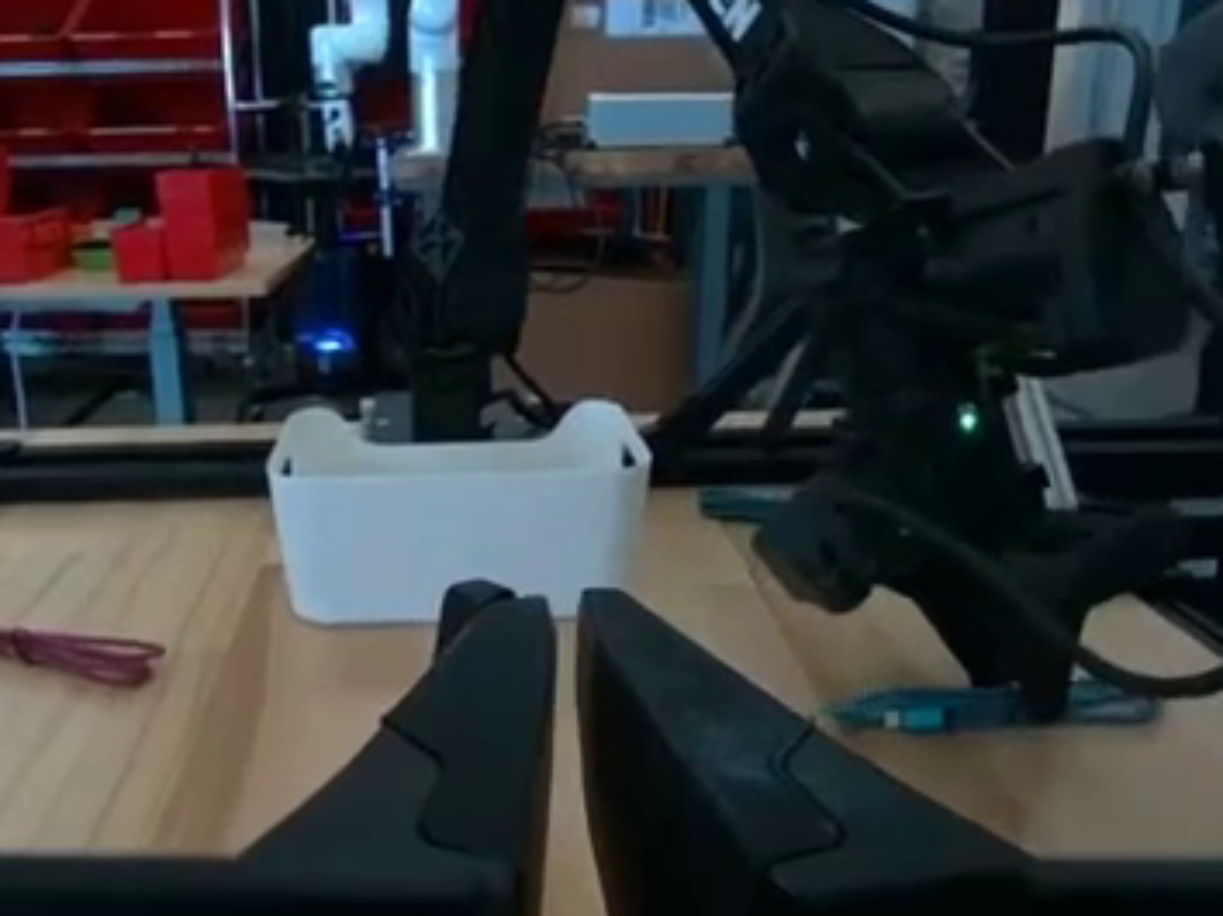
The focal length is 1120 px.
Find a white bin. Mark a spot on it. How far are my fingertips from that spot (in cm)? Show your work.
Where the fingertips would meet: pixel (582, 654), depth ≈ 11.0 cm
White bin: pixel (412, 520), depth ≈ 54.9 cm
Forward = object depth - fingertip depth = 54.9 - 11.0 = 43.9 cm
Right of the fingertips ≈ -4.2 cm
Down from the fingertips ≈ 1.1 cm
Total distance = √(forward² + right² + down²) = √(43.9² + (-4.2)² + 1.1²) = 44.1 cm
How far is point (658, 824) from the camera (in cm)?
7.9
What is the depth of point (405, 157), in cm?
229.3
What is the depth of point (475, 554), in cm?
56.0
